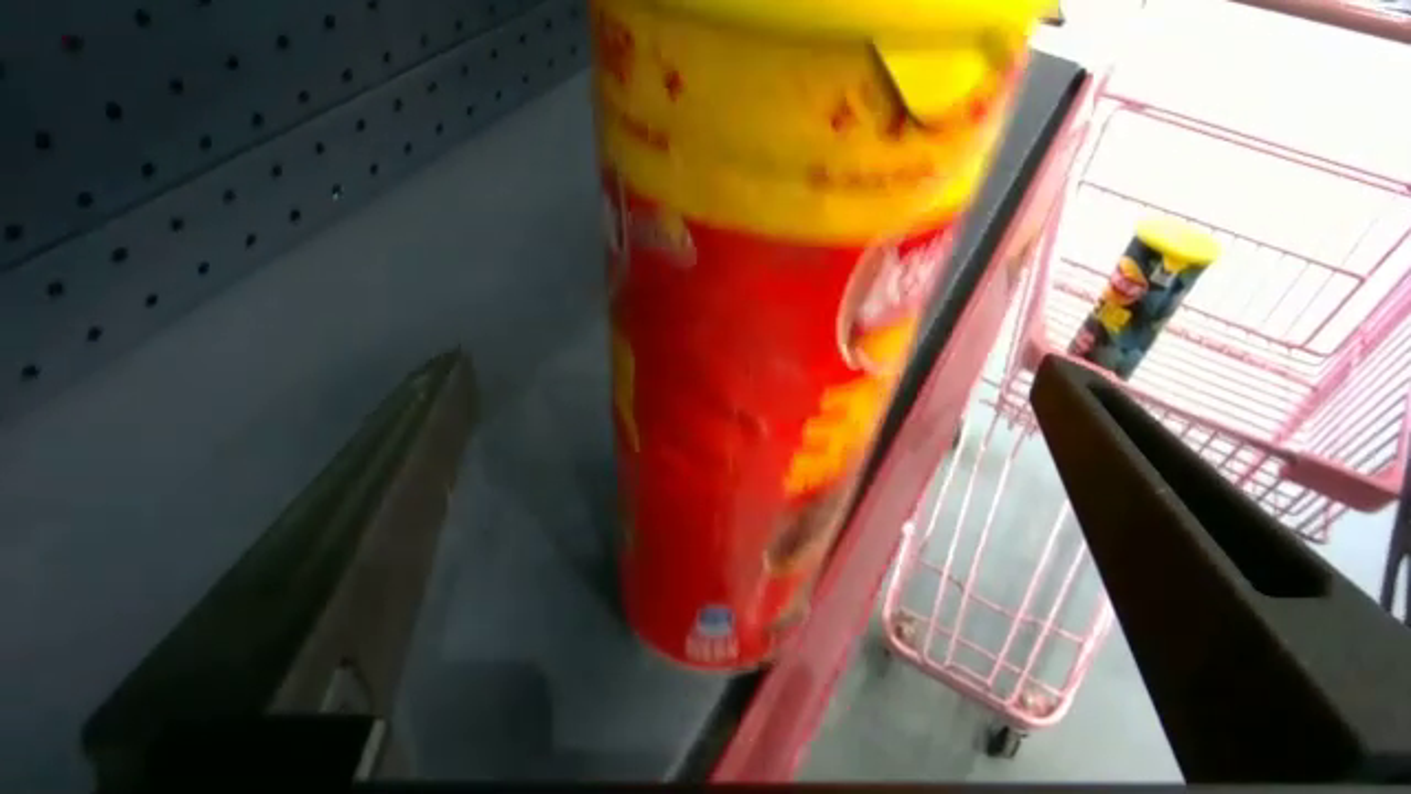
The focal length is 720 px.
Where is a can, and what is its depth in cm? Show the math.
Location: (1143, 298)
Edges: (1113, 278), (1172, 312)
Size in the image = √((1172 − 1113)² + (312 − 278)²) = 68 px
True size ≈ 5.6 cm
Distance = focal length × true size / size in the image = 720 × 5.6 / 68 = 59.3 cm
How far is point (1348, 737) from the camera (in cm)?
6.6
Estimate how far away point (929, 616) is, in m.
1.21
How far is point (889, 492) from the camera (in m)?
0.28
